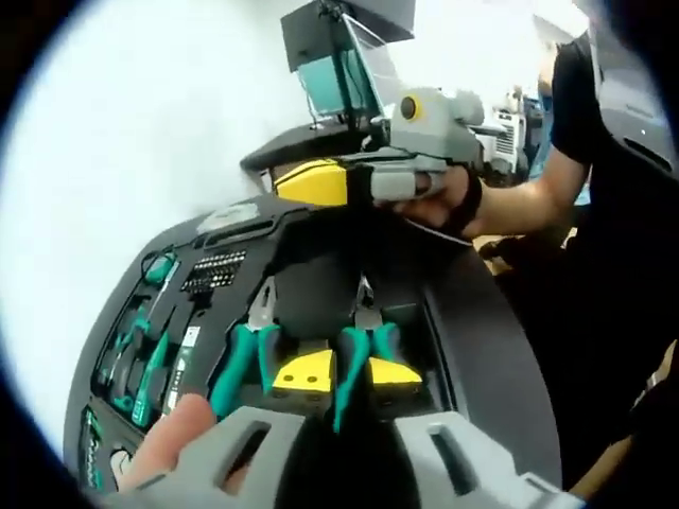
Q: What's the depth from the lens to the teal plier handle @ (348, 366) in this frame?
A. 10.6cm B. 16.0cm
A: A. 10.6cm
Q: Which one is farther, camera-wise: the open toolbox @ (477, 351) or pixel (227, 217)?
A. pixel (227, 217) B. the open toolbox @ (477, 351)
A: A. pixel (227, 217)
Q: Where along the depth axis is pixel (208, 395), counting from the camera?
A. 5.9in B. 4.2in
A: B. 4.2in
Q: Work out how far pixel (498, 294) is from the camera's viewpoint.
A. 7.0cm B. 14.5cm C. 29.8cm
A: B. 14.5cm
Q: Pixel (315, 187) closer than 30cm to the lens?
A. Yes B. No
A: A. Yes
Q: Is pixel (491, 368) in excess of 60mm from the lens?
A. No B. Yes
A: B. Yes
